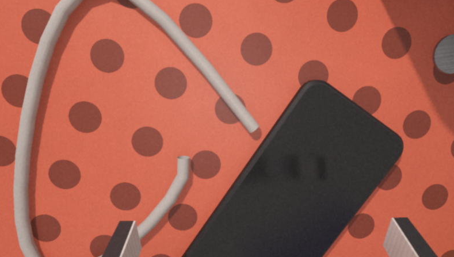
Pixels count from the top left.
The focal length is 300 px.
Query: dist the phone seen at (297, 186) to the coin seen at (451, 53)?
Result: 0.109 metres
Query: What's the z-distance of the coin seen at (451, 53) from the camera?
Result: 0.158 metres
Query: Tell me the distance from the viewpoint to the phone seen at (297, 186).
Result: 0.160 metres
Query: how far away is the point at (453, 241) from the camera in this shot
Result: 0.182 metres
Query: How far away does the point at (92, 209) sit from the point where this was shot?
Result: 0.164 metres
Query: is the point at (311, 1) closer than 0.3 metres to the camera
Result: Yes
Query: The point at (282, 118) is how far from the camera?
Result: 0.154 metres
